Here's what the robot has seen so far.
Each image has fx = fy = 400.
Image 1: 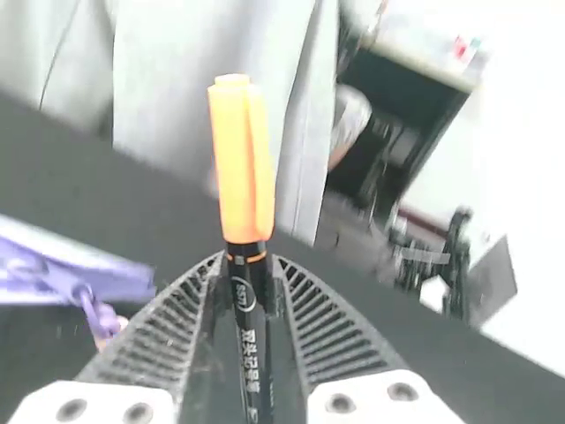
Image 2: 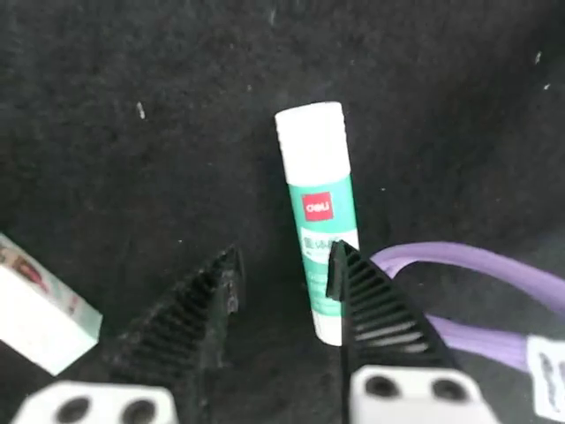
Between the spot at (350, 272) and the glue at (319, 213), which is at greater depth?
The glue at (319, 213)
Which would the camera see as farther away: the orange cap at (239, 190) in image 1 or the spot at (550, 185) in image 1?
The spot at (550, 185) in image 1
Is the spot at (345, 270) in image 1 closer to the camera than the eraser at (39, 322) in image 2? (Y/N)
N
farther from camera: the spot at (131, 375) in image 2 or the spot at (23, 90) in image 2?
The spot at (23, 90) in image 2
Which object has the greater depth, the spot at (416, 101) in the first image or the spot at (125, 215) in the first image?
The spot at (416, 101) in the first image
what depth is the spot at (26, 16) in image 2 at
10.6 centimetres
